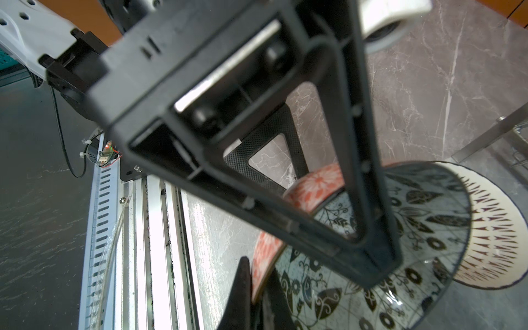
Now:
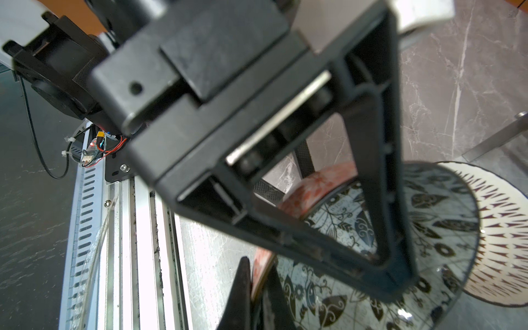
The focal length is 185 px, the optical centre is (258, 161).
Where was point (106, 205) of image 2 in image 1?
[121, 201]
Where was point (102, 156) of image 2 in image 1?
[117, 157]
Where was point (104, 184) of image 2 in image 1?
[119, 183]
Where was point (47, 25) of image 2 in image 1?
[75, 40]
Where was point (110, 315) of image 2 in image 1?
[126, 301]
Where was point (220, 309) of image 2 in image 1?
[226, 297]
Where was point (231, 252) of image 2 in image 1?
[237, 245]
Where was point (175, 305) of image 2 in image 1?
[186, 293]
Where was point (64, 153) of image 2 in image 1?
[82, 154]
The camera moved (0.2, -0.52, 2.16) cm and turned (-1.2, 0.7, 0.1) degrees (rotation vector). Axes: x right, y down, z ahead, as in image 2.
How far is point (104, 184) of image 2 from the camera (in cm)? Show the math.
In image 1: (119, 183)
Lens distortion: small
Corrected for the turn = (119, 183) rotated by (1.2, -0.7, -0.1) degrees = (116, 180)
Shift in x = 116 - 104 = 12 px
Pixels from centre = 116 - 258 = -142 px
Depth = (focal length * move right - pixels from centre * move ahead) / shift = (185 * 0.2 - (-142) * 2.16) / 12 = (37 - (-306.72)) / 12 = 343.72 / 12 = 28.6 cm
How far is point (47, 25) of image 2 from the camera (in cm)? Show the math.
In image 1: (75, 40)
Lens distortion: small, but non-square pixels can throw off triangulation
Depth ~ 19.3 cm
